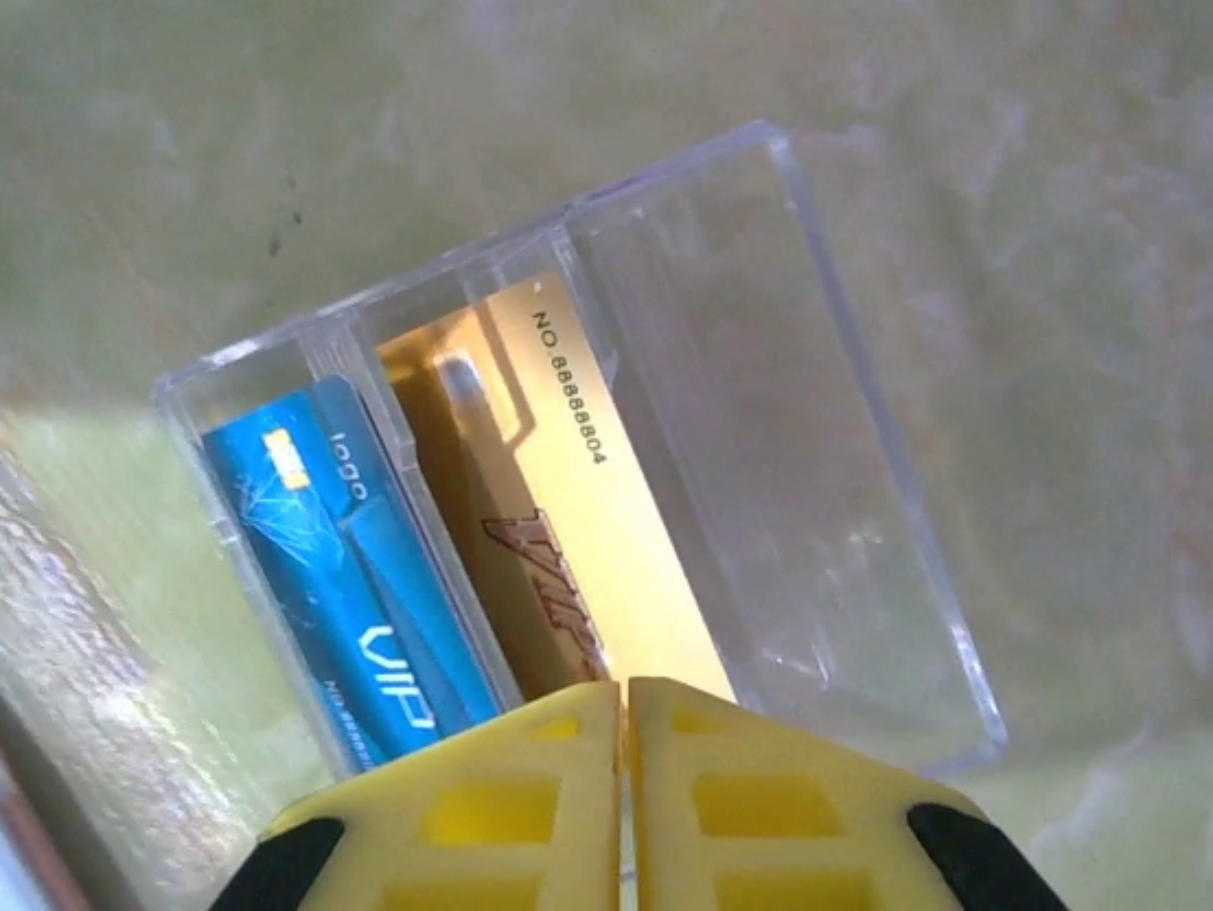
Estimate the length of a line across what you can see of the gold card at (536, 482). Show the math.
Physical size: about 6.6 cm
Opposite edges: (465, 310), (619, 680)
Apparent size = sqrt((619 - 465)^2 + (680 - 310)^2) = 401 px
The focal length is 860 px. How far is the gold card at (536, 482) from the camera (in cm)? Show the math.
Distance from the camera = focal length * physical size / apparent size = 860 * 6.6 / 401 = 14.2 cm
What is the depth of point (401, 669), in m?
0.15
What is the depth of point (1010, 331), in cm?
19.3
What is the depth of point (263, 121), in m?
0.17
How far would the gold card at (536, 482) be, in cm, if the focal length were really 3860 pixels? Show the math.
Distance from the camera = focal length * physical size / apparent size = 3860 * 6.6 / 401 = 63.5 cm
